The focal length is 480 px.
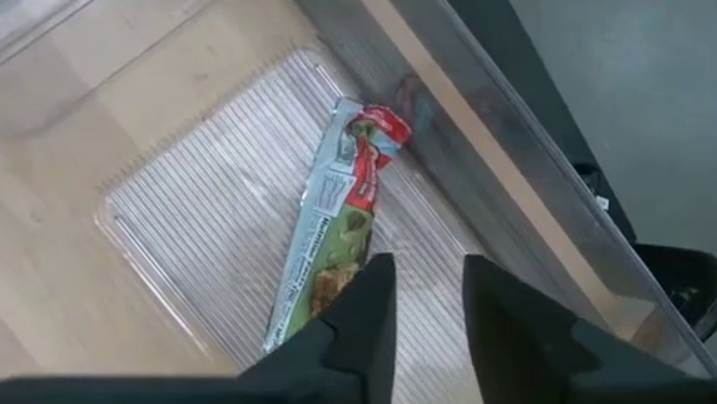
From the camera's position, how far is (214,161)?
212 mm

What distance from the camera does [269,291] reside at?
210 millimetres

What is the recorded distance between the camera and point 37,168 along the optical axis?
20.7 cm

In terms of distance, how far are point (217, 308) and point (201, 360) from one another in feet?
0.077

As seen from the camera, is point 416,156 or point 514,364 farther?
point 416,156

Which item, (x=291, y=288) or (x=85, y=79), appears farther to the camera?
(x=85, y=79)

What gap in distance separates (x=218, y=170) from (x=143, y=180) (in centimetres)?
3.2

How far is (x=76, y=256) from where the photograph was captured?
0.207 m

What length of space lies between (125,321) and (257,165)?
3.42 inches

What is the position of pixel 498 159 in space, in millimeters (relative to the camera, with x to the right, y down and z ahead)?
(57, -17, 194)

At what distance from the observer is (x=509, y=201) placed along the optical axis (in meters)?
0.201

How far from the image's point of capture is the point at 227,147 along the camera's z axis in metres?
0.212

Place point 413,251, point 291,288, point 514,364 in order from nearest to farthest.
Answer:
1. point 514,364
2. point 291,288
3. point 413,251

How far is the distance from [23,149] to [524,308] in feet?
0.712

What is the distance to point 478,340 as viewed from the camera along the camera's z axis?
91mm

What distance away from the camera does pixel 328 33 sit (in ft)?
0.701

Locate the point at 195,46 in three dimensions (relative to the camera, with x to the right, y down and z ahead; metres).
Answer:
(-0.071, -0.068, 0.213)

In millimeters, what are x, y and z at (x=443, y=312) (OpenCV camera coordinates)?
(38, 49, 212)

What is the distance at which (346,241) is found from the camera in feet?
0.602

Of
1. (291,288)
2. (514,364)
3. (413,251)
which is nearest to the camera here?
(514,364)

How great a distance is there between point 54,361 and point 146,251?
5.9 cm

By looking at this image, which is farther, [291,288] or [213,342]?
[213,342]

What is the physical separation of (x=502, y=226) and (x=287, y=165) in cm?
9.8
